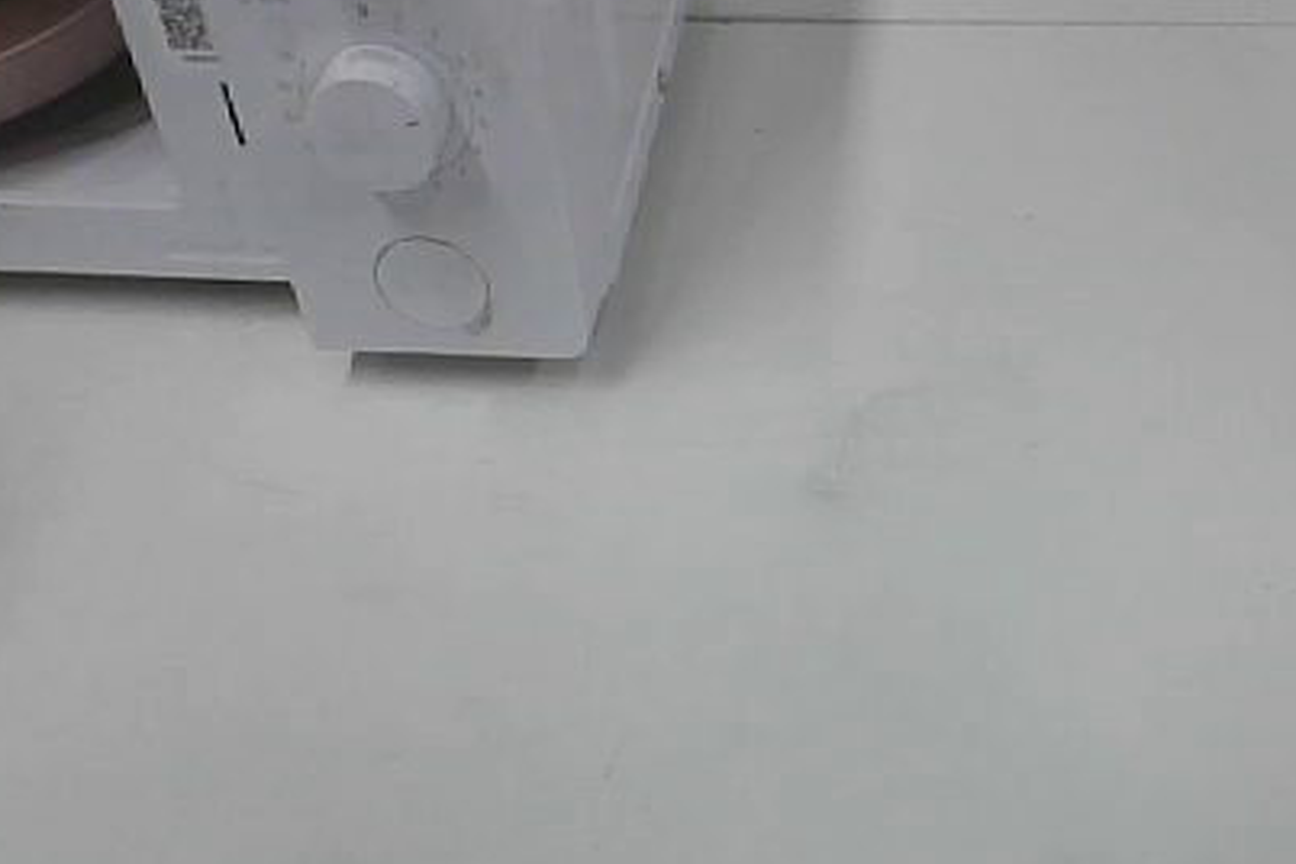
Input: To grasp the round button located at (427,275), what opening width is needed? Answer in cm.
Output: approx. 3.5 cm
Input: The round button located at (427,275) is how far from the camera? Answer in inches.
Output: approx. 19.9 in
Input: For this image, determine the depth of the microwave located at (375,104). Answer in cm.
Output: approx. 44.4 cm
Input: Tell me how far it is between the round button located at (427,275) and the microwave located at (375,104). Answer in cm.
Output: approx. 7.1 cm
